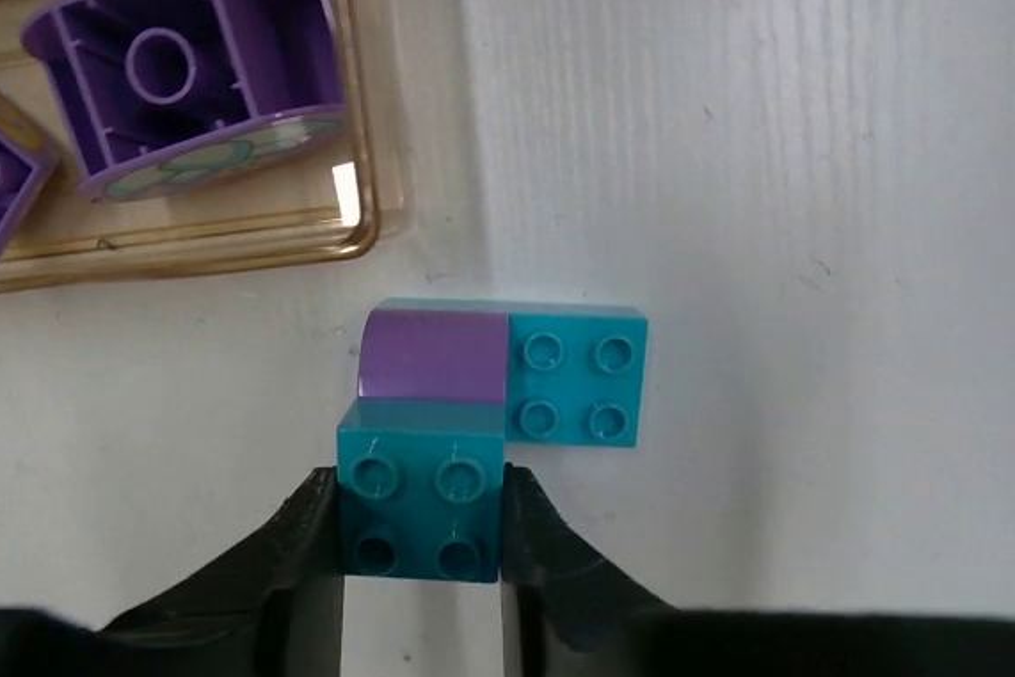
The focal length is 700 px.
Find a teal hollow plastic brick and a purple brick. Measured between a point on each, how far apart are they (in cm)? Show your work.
Teal hollow plastic brick: at (420, 462), depth ≈ 12.9 cm
Purple brick: at (443, 356), depth ≈ 14.9 cm
Difference in the image plane ≈ 2.2 cm
Depth difference = 14.9 − 12.9 = 2.0 cm
Total distance = √(difference in the image plane² + depth difference²) = √(2.2² + 2.0²) = 3.0 cm
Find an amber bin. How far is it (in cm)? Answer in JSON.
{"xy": [317, 208], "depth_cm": 17.5}
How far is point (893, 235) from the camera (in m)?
0.167
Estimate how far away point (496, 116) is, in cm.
16.7
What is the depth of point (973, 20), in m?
0.155
